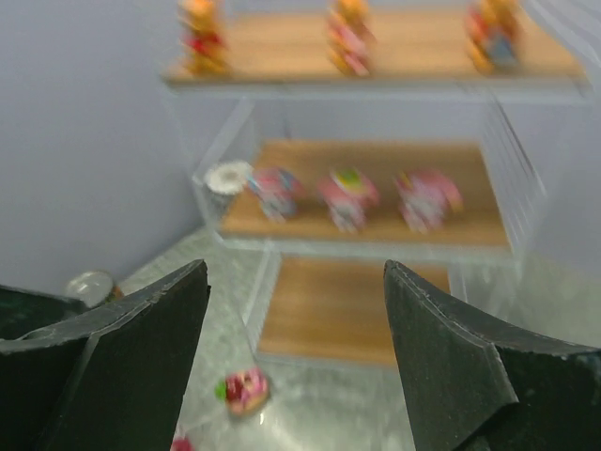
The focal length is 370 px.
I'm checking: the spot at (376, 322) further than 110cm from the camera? No.
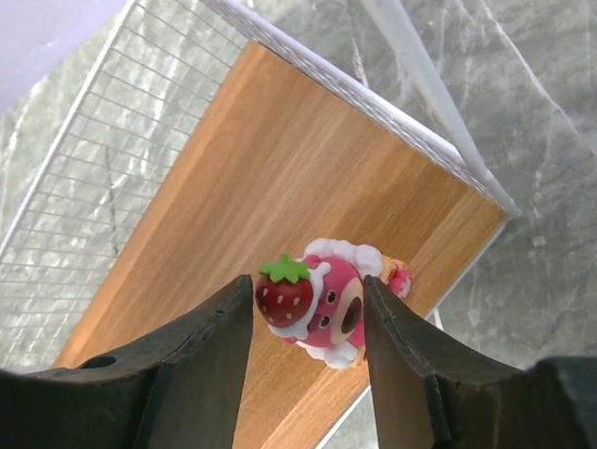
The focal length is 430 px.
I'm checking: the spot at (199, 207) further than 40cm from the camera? No.
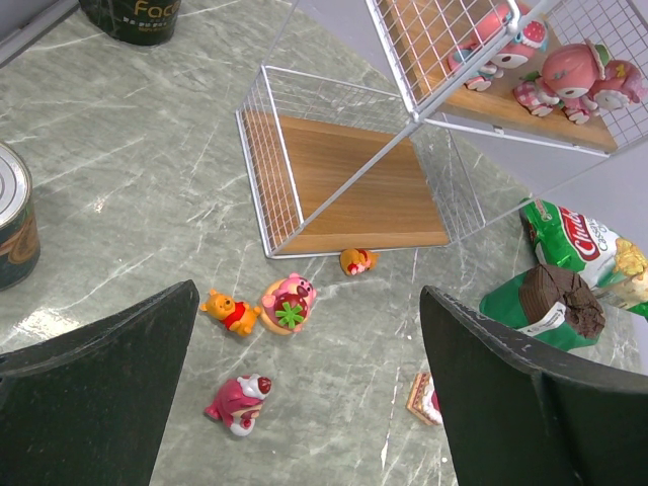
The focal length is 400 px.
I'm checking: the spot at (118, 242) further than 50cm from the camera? No.
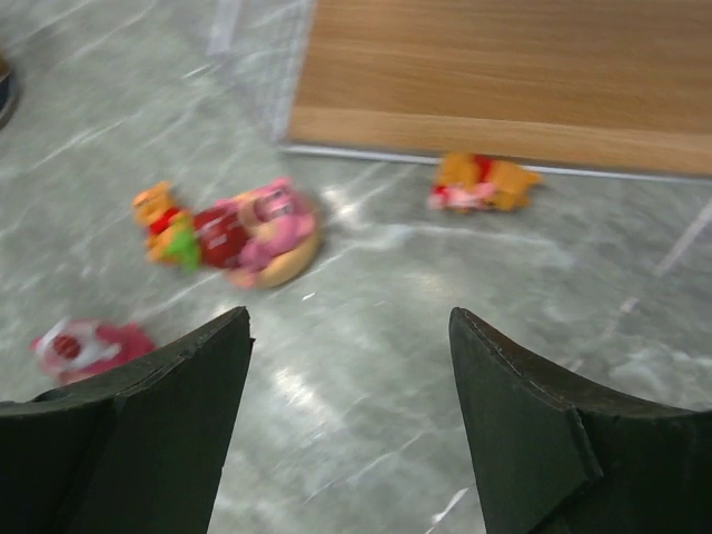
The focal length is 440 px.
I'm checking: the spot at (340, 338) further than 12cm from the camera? Yes.
